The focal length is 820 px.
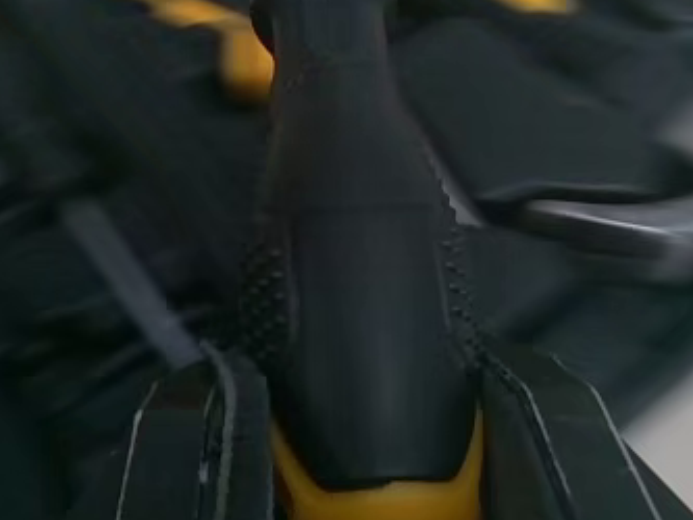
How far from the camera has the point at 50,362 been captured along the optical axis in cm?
18.7

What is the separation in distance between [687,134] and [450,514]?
156 mm

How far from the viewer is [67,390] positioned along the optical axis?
18.3 cm

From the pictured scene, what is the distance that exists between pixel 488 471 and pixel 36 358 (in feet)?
0.453

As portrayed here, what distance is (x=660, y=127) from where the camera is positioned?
207mm

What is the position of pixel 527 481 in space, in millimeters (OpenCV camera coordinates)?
(15, 19, 70)

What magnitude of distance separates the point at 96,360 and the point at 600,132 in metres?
0.135

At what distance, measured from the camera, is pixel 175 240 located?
0.666 ft

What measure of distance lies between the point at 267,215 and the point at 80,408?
105 mm

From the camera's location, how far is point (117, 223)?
0.207 meters

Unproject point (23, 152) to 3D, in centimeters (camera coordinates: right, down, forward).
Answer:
(-8.8, -2.9, 22.0)

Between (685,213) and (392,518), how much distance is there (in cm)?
14.0

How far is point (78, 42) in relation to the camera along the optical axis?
9.38 inches

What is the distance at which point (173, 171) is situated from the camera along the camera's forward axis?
21.1cm

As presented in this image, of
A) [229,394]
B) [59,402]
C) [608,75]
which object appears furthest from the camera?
[608,75]

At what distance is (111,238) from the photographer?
205 mm

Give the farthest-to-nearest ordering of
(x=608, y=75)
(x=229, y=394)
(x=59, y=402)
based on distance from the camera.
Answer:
(x=608, y=75), (x=59, y=402), (x=229, y=394)

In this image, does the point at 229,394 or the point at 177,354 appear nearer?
the point at 229,394

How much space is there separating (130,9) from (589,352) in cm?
16.5

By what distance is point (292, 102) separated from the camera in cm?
10.8

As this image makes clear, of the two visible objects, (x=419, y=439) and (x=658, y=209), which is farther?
(x=658, y=209)

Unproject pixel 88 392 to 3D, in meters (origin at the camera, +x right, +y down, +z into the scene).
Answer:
(-0.059, 0.030, 0.183)

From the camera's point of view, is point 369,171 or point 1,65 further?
point 1,65
